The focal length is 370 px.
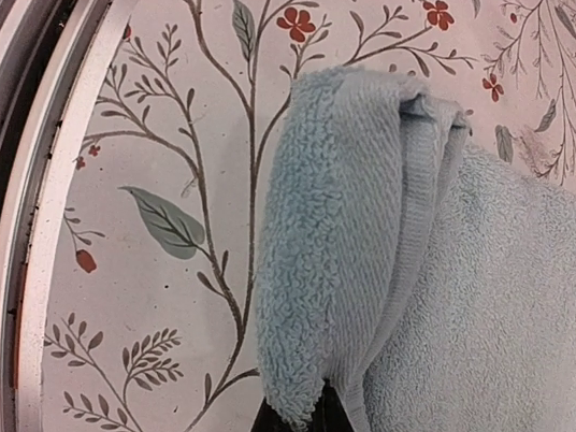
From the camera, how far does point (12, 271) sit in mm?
119

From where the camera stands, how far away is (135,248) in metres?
0.12

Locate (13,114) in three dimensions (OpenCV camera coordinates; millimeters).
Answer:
(-115, -42, 119)

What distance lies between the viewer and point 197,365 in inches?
4.71

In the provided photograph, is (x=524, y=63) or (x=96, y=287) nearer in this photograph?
(x=96, y=287)

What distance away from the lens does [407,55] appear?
5.80 inches

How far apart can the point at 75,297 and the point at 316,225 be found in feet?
0.30

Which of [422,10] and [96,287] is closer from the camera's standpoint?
[96,287]

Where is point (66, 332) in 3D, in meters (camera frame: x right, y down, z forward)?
(-0.079, 0.041, 0.109)

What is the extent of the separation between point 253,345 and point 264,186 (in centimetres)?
5.7

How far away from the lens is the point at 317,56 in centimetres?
13.7

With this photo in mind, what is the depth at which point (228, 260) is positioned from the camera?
125 millimetres

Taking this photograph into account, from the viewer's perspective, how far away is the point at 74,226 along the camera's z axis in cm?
11.3

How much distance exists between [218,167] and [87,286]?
0.206ft

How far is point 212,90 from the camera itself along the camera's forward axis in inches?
4.99

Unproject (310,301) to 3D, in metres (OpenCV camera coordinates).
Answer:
(0.005, 0.018, 0.077)

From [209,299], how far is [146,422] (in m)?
0.05

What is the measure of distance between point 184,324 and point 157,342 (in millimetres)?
12

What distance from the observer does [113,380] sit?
0.368ft

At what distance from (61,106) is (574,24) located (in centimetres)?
32.7

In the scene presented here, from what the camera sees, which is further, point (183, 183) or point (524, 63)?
point (524, 63)
